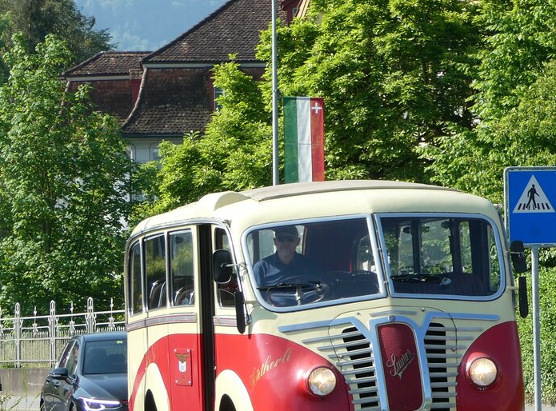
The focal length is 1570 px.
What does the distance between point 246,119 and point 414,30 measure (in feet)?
26.0

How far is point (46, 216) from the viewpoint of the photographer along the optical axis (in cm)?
5365

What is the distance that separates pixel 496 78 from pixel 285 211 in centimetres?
2184

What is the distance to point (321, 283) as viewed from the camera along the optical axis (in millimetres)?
12087

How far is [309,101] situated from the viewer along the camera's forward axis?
108ft

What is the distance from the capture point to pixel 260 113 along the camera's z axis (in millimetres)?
45099

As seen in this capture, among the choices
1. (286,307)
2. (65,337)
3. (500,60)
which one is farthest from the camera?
(65,337)

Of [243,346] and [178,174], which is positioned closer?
[243,346]

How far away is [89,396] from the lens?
20.6 m

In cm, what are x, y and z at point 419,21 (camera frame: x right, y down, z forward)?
(352, -457, 3883)

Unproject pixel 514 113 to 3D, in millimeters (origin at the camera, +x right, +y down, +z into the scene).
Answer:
(4539, -1756, 29901)

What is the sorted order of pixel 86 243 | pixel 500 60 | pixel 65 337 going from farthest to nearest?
pixel 86 243
pixel 65 337
pixel 500 60

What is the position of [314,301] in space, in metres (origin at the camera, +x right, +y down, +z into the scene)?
(0.28, 0.74, 11.98)

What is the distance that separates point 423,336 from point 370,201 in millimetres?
1299

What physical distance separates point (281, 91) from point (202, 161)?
20.6 feet

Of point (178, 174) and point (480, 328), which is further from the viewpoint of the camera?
point (178, 174)

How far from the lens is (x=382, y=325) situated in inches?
460

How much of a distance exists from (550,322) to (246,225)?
16.1m

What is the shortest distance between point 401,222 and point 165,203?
3552cm

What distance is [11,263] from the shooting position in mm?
54132

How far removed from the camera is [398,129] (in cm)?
3949

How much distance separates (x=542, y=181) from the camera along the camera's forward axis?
16544 mm

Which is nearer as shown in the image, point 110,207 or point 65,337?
point 65,337
